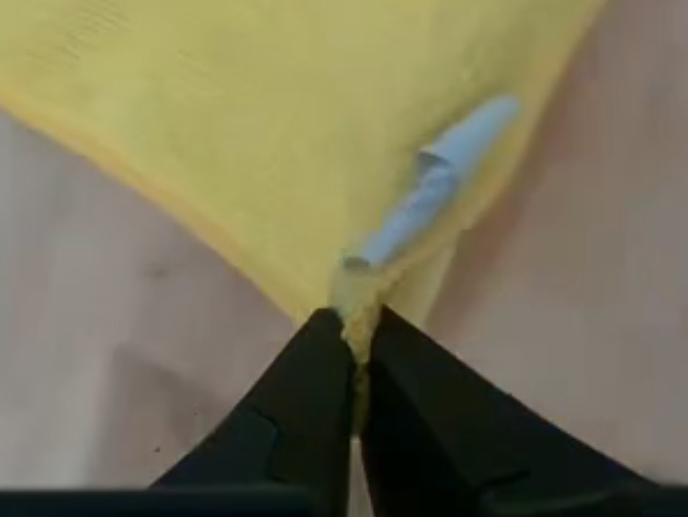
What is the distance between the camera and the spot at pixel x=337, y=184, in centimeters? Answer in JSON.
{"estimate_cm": 18.2}

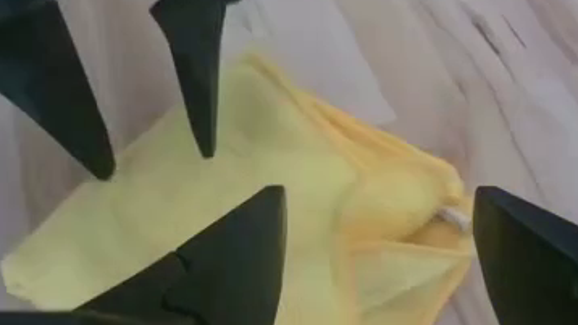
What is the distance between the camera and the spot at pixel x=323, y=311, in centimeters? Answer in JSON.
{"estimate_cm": 21.6}

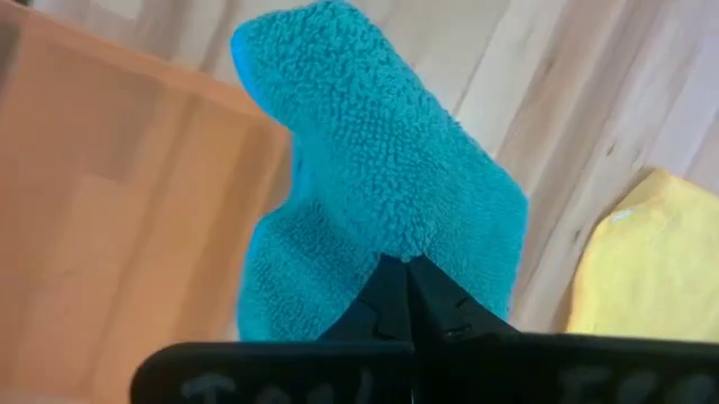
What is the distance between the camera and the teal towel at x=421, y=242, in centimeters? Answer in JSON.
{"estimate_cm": 11.0}

